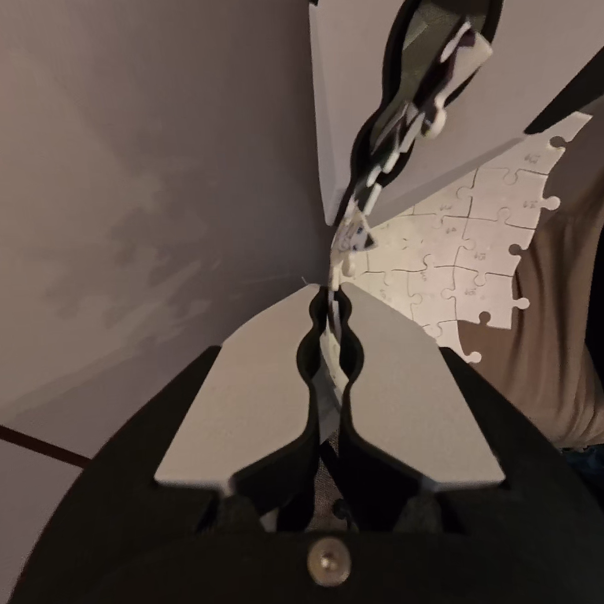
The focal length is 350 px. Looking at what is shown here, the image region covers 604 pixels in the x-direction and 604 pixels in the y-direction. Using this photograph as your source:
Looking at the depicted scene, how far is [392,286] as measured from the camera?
173 mm

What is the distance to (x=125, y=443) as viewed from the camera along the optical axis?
72mm

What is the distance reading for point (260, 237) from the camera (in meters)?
0.151

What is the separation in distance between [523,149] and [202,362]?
0.492 ft

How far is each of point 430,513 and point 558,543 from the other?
0.019 meters

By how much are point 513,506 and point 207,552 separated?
0.161 ft

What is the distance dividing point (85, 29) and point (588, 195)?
1.059 ft

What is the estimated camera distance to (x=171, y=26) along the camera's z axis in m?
0.117

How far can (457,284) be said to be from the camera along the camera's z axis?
0.572 feet

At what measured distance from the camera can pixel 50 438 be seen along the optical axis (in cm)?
15.2

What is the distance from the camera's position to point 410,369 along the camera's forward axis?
0.276 ft

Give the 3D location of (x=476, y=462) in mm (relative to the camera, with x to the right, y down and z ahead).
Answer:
(33, 30, 62)

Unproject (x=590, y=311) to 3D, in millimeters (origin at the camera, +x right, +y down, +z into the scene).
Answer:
(243, 9, 276)

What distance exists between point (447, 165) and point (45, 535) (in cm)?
11.5

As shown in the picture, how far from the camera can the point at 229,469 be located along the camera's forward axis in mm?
65

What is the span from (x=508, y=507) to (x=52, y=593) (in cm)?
6.9

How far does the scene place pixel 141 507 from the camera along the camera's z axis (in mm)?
60

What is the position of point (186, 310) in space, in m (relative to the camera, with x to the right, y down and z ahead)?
(-0.046, 0.004, 0.152)
